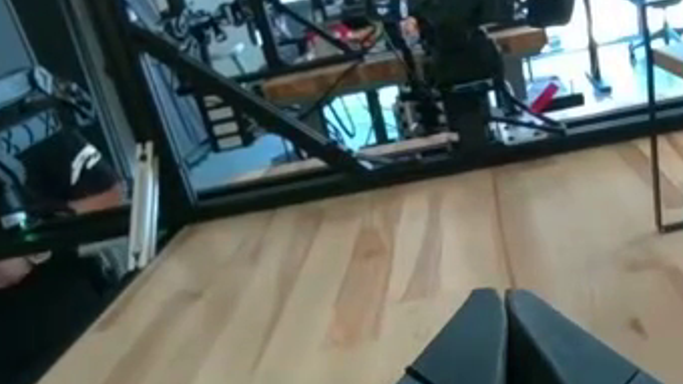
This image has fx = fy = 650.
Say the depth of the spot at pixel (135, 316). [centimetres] 61.0 cm, roughly.
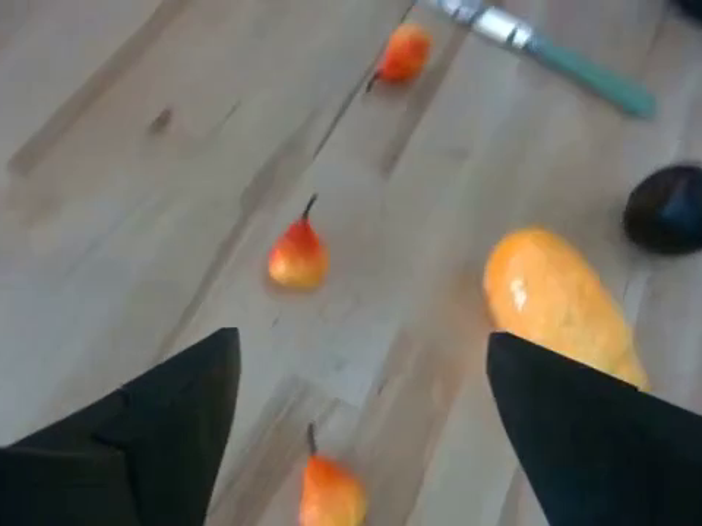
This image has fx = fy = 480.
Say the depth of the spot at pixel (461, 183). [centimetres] 30.0 cm, roughly.
